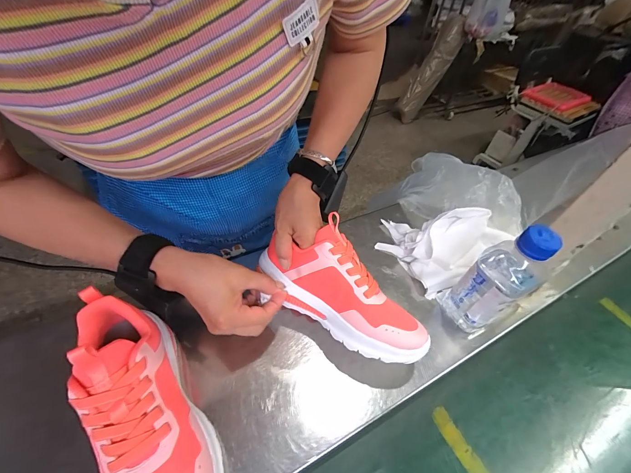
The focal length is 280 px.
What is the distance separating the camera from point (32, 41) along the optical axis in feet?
0.505

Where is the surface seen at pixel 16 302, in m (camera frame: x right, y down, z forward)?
(-1.128, 0.248, 1.069)

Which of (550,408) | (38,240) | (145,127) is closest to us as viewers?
(145,127)

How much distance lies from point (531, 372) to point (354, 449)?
243mm

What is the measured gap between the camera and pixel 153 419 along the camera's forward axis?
227 millimetres

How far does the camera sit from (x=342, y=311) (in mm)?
311

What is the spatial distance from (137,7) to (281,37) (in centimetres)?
8.8

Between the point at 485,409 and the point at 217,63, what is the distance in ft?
1.451

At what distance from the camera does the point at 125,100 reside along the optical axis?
0.186 metres

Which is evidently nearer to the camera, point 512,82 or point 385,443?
point 385,443

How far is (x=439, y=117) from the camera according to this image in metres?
2.272

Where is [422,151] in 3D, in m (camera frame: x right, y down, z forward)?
(0.798, -0.633, 2.116)

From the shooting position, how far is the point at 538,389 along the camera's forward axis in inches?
13.59

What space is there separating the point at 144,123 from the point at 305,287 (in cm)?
21.7

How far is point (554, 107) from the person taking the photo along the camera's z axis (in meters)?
1.402

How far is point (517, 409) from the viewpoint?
335mm

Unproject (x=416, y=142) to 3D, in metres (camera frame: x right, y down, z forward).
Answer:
(0.752, -0.699, 2.121)

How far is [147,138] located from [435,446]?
0.404m

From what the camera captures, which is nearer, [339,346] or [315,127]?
[315,127]

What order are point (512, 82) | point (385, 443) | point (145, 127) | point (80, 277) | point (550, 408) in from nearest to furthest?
1. point (145, 127)
2. point (385, 443)
3. point (550, 408)
4. point (80, 277)
5. point (512, 82)

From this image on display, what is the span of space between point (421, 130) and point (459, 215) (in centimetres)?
202.7

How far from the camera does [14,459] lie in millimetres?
273

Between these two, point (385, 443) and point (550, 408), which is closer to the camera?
point (385, 443)
